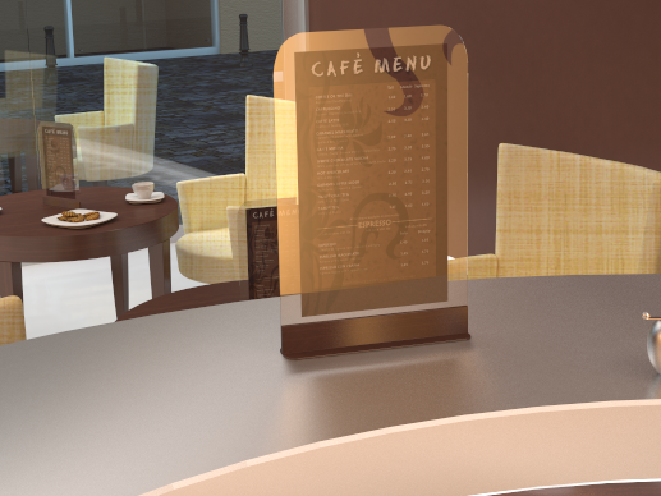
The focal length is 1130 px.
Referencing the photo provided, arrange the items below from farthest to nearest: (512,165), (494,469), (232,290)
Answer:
(512,165), (232,290), (494,469)

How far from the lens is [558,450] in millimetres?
1324

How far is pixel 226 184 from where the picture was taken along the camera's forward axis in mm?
4925

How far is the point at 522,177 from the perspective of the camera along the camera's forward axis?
3.52 metres

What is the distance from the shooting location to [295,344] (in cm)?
148

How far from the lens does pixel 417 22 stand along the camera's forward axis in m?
5.70

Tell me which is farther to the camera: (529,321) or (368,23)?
(368,23)

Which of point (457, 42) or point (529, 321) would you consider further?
point (529, 321)

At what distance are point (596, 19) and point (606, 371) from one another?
3.41 meters

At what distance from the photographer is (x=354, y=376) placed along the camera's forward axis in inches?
55.3

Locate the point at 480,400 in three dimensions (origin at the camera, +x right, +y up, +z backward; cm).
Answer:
(17, -17, -133)

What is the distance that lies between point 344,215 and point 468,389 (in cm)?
27

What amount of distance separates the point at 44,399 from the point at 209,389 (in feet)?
0.65

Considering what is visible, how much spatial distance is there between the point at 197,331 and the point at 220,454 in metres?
0.40

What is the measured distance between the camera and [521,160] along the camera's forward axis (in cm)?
351

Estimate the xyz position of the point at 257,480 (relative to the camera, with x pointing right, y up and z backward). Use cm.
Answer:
(-8, -24, -119)

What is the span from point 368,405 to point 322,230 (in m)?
0.25

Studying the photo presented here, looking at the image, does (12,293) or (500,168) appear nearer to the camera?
(500,168)

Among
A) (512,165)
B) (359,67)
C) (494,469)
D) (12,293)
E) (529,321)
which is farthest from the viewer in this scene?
(12,293)

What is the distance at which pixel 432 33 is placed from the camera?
144 centimetres

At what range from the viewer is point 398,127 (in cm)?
146

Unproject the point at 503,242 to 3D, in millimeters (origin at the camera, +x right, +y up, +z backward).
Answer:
(527, 20, -3549)

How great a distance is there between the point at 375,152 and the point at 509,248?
2.16 meters
